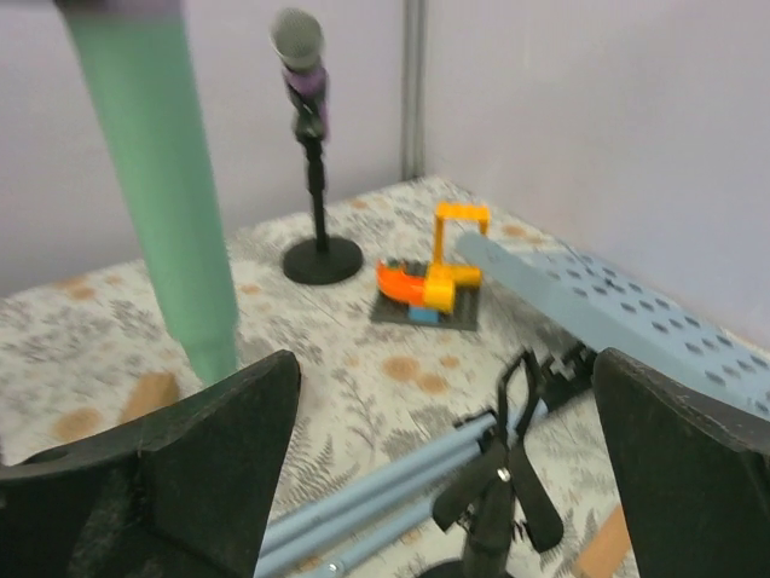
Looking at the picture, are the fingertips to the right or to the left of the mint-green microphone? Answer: Right
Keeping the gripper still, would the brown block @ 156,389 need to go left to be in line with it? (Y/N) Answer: N
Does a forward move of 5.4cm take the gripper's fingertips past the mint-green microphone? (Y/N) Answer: N
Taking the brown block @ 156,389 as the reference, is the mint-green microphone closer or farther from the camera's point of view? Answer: Closer
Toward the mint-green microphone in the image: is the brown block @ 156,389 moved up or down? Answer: Up
